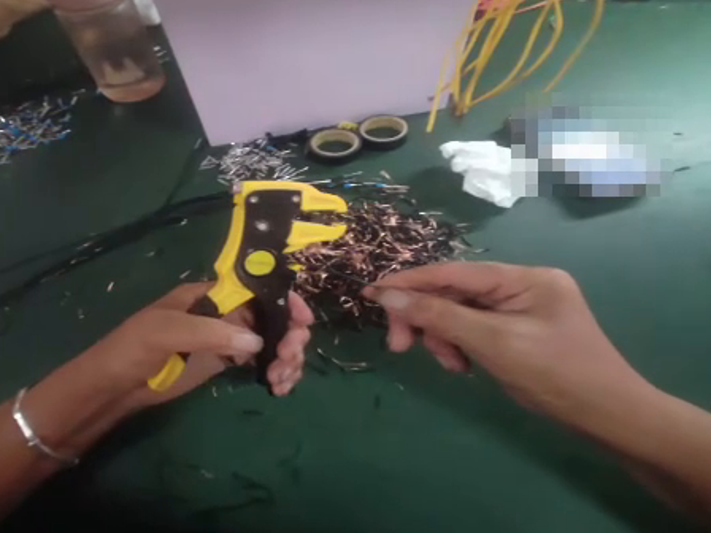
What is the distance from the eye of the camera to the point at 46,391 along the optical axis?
272 millimetres

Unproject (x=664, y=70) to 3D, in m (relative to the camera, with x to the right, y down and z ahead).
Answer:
(0.283, -0.249, 0.551)

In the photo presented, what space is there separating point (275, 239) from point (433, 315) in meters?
0.095

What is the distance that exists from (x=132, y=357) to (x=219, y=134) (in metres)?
0.310

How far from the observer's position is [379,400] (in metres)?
0.366

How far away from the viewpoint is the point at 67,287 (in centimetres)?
39.1

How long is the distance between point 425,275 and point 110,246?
0.289m

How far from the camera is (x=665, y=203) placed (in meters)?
0.465

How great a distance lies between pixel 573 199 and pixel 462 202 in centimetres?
8.5

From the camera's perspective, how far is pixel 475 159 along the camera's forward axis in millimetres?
445

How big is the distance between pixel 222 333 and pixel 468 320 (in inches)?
4.70

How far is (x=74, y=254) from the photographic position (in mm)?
413

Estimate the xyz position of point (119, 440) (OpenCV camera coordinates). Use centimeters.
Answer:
(-16.0, 15.8, 33.1)

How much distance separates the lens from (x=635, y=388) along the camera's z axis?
265 mm

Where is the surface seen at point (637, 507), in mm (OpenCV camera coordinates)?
(144, 171, 347)

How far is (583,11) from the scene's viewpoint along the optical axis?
594mm

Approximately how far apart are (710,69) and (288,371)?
0.546 meters

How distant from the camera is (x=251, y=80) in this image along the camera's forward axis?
1.313 ft
